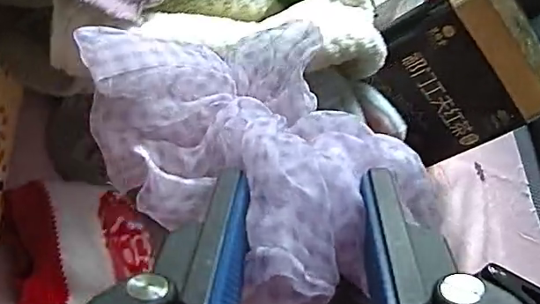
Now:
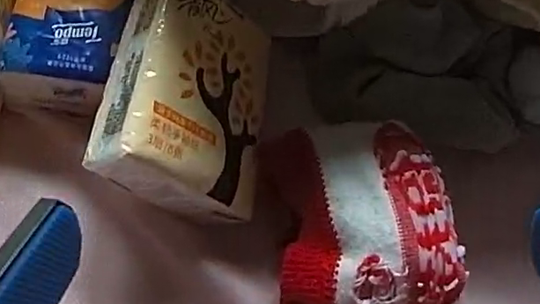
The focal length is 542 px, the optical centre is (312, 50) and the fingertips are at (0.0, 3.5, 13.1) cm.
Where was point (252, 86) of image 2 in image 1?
[5, 137]
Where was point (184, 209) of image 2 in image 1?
out of view
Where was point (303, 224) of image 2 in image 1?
[37, 264]
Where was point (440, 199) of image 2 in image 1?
[148, 261]
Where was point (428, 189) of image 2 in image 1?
[139, 251]
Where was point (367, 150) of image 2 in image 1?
[93, 211]
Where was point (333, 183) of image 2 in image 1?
[65, 235]
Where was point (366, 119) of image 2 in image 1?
[93, 182]
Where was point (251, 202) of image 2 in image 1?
out of view
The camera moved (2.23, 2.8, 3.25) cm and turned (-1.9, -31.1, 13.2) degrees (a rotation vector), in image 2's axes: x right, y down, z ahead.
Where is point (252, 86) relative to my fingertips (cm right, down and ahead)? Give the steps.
Match in image 1: (5, 137)
Lens distortion: too large to triangulate
Depth by eye ≈ 18.2 cm
Right of the camera = (x - centre x) * depth / focal length = (252 - 312) * 18.2 / 542 = -2.0 cm
Down from the camera = (y - centre y) * depth / focal length = (86 - 50) * 18.2 / 542 = 1.2 cm
Offset = (right, down, depth) - fingertips = (-2.0, 1.2, 18.2) - (0.0, 3.5, 13.1) = (-2.0, -2.3, 5.1) cm
Would the fingertips close on that exact spot? no
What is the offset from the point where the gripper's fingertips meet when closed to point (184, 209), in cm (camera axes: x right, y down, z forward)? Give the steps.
Match in image 1: out of view, so can't triangulate
Depth by eye ≈ 15.9 cm
Right of the camera ≈ -3.9 cm
Down from the camera ≈ 4.9 cm
Offset = (right, down, depth) - fingertips = (-3.9, 4.9, 15.9) - (0.0, 3.5, 13.1) = (-3.9, 1.4, 2.8) cm
Would the fingertips close on that exact spot? no
